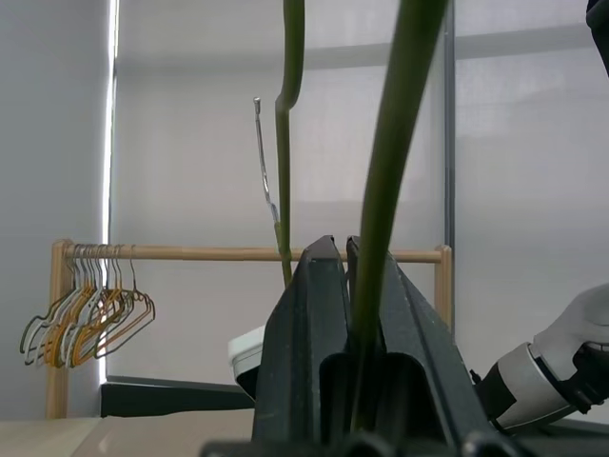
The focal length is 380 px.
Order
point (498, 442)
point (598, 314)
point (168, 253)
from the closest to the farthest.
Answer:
point (498, 442), point (598, 314), point (168, 253)

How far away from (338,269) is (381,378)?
0.077 feet

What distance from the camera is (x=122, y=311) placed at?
0.754 m

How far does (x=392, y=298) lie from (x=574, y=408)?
33.0 cm

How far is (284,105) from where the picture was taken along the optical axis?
8.8cm

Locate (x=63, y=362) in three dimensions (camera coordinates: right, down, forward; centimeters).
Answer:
(-38.2, 21.2, 58.5)

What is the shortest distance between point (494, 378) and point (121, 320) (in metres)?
0.698

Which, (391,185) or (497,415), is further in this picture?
(497,415)

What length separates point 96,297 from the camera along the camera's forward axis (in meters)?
0.703

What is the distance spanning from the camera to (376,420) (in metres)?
0.067

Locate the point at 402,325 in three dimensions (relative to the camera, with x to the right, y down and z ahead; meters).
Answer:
(0.017, 0.017, 0.065)

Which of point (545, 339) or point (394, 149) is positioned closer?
point (394, 149)

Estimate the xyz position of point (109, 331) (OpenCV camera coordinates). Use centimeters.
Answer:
(-37.1, 19.7, 70.8)

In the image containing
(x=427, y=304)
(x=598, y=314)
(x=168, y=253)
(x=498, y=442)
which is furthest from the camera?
(x=168, y=253)

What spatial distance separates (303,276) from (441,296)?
2.300ft

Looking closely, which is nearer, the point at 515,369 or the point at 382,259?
the point at 382,259

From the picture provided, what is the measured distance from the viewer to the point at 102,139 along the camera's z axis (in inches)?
50.19

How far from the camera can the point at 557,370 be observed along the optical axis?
0.299 metres

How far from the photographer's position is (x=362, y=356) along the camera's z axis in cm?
6.4

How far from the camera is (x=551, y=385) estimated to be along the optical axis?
299 millimetres

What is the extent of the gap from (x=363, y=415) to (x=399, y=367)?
1.3 cm

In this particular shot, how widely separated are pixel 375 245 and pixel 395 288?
1.5 cm

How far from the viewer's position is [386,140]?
59 millimetres
